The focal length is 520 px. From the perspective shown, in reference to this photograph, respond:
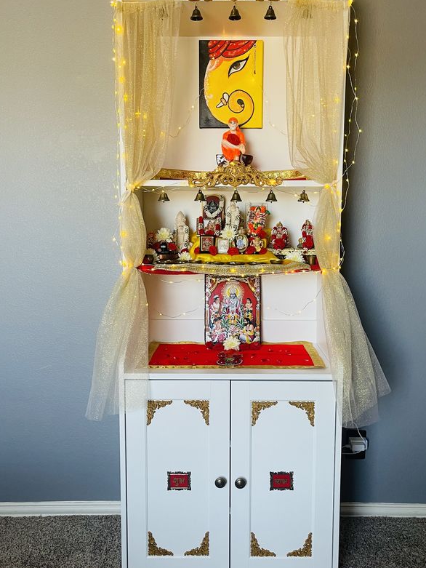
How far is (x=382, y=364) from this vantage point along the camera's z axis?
2.54 meters

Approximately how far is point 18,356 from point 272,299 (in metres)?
1.27

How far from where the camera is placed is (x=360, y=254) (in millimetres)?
2488

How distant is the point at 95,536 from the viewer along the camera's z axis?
248 cm

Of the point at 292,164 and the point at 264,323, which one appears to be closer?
the point at 292,164

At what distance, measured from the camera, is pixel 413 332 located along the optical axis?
2.52m

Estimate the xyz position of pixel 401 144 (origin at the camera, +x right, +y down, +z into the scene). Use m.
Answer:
(0.88, -0.65, 2.42)

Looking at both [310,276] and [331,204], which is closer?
[331,204]

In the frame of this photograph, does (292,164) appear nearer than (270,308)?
Yes

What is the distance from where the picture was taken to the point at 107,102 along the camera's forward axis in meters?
2.44

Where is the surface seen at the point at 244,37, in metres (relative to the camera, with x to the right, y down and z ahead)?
(0.14, -1.10, 2.33)

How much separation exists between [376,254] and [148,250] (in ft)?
3.54

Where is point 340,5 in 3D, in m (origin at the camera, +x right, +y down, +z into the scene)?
(0.49, -1.07, 1.99)

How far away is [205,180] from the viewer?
213cm

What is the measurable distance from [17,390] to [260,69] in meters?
1.91

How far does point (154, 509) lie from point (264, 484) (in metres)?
0.45

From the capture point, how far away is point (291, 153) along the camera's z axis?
6.71 ft

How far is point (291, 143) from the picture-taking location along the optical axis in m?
2.03

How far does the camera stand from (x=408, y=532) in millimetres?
2477

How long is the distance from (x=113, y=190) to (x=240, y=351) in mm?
959

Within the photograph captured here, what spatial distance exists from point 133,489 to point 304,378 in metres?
0.81
